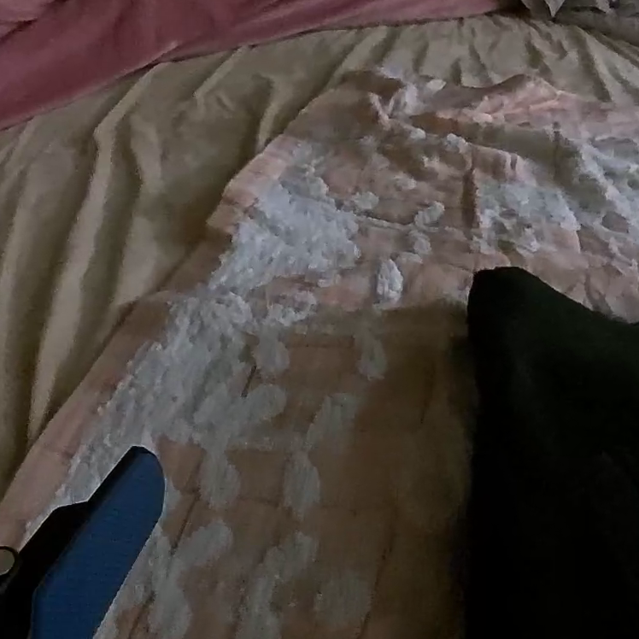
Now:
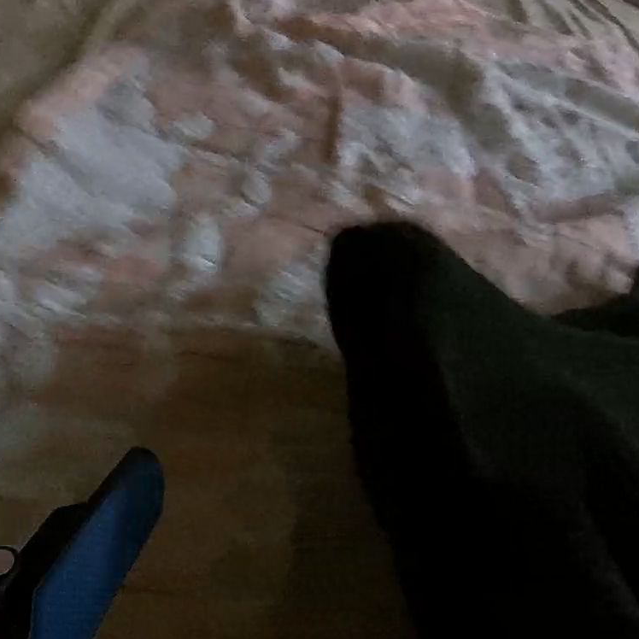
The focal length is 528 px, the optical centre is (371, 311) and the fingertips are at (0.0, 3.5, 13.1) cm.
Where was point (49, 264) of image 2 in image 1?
[273, 290]
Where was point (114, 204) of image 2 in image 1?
[311, 253]
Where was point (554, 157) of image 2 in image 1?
out of view
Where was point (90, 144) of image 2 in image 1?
[285, 211]
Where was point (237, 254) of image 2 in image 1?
[415, 286]
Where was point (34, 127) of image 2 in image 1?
[239, 199]
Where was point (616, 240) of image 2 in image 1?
out of view
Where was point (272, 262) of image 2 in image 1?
[442, 291]
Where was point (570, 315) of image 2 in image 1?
out of view
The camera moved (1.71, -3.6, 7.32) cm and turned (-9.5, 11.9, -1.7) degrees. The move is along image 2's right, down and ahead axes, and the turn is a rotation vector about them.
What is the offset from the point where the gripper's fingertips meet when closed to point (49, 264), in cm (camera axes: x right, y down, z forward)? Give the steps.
Same point in image 1: (273, 290)
Lens distortion: too large to triangulate
Depth by eye ≈ 16.4 cm
Right of the camera ≈ -11.6 cm
Down from the camera ≈ -1.7 cm
From the fingertips = (right, down, depth) - fingertips = (-11.6, -1.7, 16.4) - (0.0, 3.5, 13.1) = (-11.6, -5.2, 3.3) cm
Between the fingers? no
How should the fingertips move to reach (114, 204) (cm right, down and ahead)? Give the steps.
Same point in image 1: (311, 253)
Lens distortion: too large to triangulate
Depth by eye ≈ 19.1 cm
Right of the camera ≈ -10.4 cm
Down from the camera ≈ -4.3 cm
From the fingertips = (right, down, depth) - fingertips = (-10.4, -4.3, 19.1) - (0.0, 3.5, 13.1) = (-10.4, -7.8, 6.0) cm
Between the fingers? no
